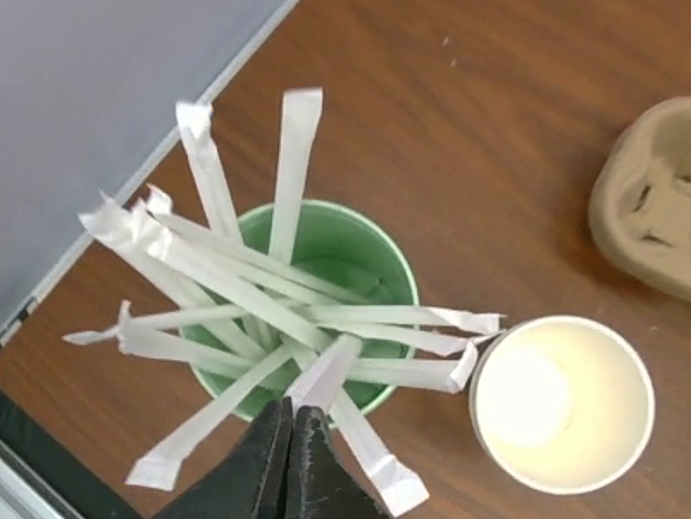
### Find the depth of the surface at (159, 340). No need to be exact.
26 cm

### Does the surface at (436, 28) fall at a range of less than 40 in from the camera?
yes

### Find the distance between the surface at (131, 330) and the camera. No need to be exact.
24 cm

